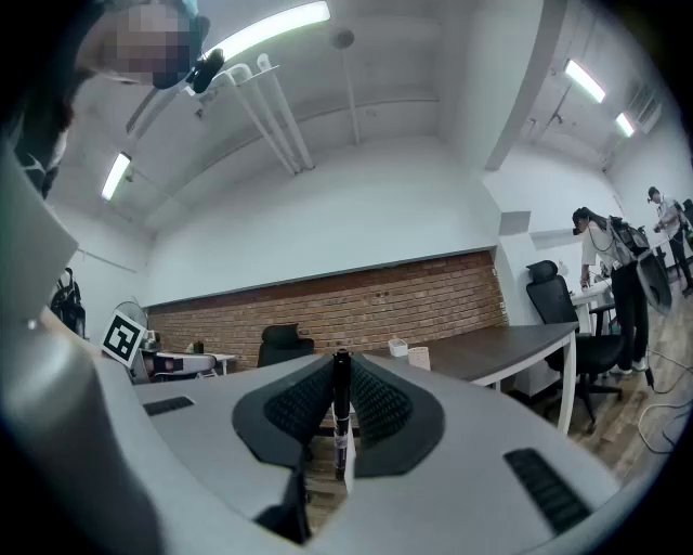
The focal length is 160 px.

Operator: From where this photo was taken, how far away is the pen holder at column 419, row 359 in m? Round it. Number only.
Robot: 0.6
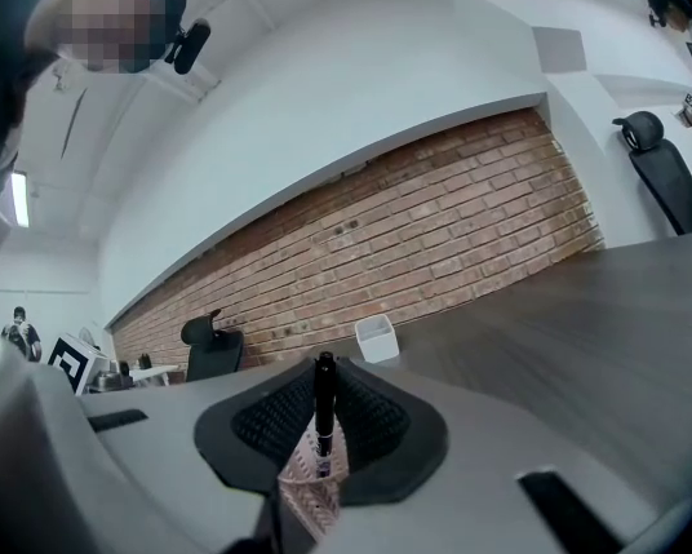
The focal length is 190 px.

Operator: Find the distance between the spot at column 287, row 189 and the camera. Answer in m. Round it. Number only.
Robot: 0.8
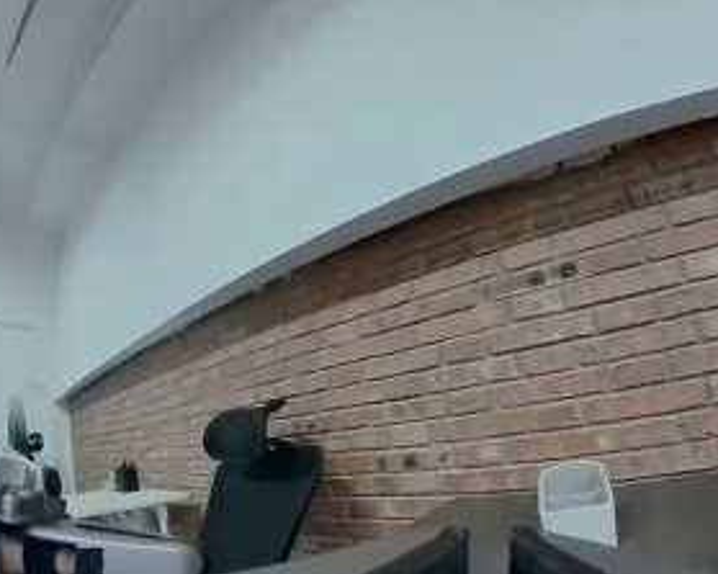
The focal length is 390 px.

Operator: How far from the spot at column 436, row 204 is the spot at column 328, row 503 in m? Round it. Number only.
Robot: 0.9
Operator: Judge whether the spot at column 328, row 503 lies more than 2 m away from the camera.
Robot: no
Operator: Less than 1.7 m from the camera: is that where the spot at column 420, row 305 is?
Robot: yes
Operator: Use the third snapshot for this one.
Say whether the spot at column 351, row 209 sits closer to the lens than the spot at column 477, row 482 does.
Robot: no
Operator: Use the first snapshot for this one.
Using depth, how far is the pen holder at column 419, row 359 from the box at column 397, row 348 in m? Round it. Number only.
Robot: 0.4
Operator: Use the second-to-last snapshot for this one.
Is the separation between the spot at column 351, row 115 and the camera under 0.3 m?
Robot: no
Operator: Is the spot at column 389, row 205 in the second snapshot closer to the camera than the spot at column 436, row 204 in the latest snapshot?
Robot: yes
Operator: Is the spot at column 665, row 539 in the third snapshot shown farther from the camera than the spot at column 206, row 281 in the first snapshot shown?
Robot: no
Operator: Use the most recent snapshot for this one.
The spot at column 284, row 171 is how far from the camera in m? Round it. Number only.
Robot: 1.2
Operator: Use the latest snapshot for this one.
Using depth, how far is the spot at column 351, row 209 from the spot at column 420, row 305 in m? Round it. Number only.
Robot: 0.3
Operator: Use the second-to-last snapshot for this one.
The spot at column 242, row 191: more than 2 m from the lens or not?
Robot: no
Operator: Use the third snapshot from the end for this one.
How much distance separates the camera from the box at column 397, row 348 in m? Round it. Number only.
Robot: 0.9
